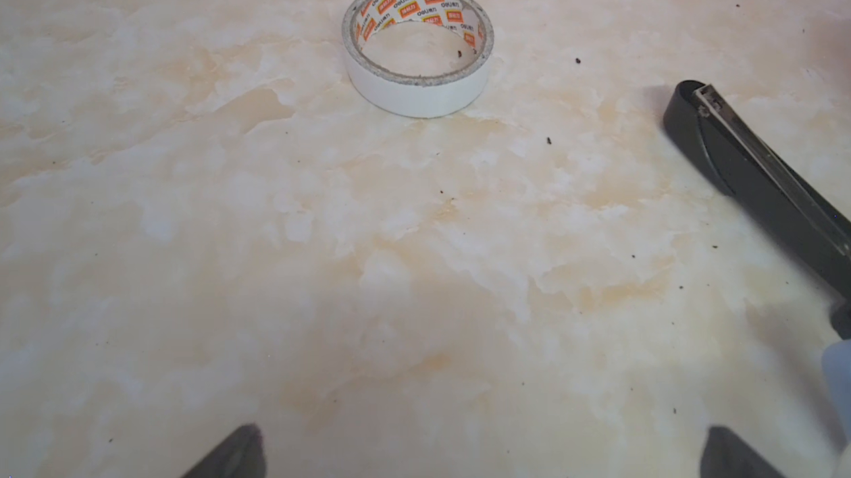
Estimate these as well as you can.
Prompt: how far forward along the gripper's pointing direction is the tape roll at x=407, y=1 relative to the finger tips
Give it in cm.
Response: The approach-axis offset between the TCP and the tape roll at x=407, y=1 is 26.2 cm.

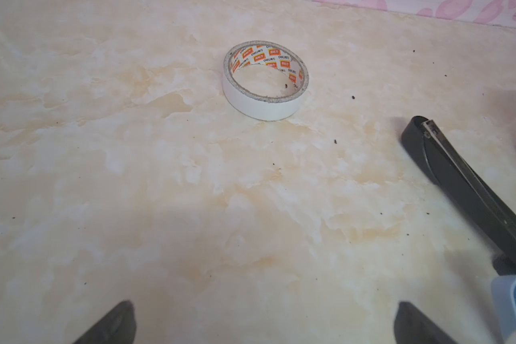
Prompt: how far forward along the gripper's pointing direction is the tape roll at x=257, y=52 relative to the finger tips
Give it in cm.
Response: The approach-axis offset between the TCP and the tape roll at x=257, y=52 is 26.8 cm.

